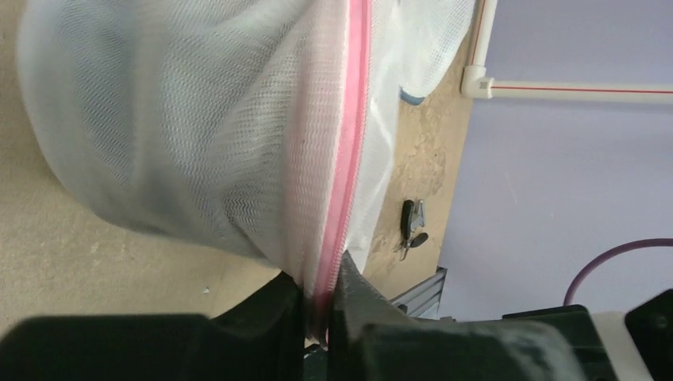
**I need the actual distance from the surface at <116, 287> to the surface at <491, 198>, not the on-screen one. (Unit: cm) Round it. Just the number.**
62

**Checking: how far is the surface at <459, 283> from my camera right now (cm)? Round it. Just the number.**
69

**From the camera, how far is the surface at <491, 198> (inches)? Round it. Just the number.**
26

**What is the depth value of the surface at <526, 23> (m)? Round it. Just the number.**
0.62

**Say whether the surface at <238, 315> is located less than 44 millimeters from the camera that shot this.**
No

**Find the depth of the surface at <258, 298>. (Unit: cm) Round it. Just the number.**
9

